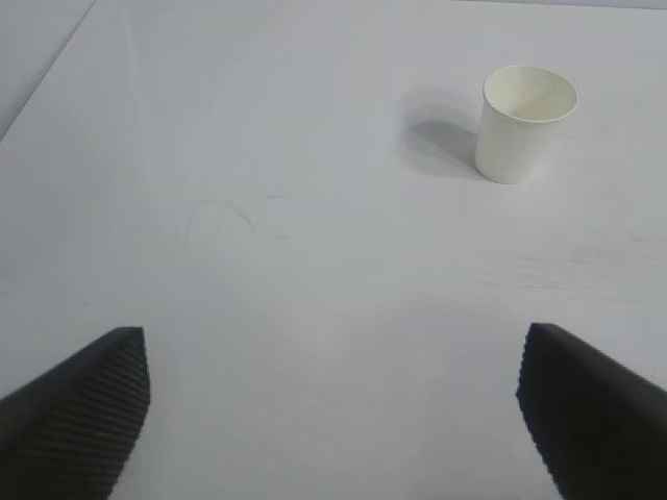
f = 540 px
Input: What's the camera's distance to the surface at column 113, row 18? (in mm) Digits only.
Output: 656
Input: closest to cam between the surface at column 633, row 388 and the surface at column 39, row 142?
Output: surface at column 633, row 388
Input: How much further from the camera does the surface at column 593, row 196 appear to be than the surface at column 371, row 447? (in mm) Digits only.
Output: 132
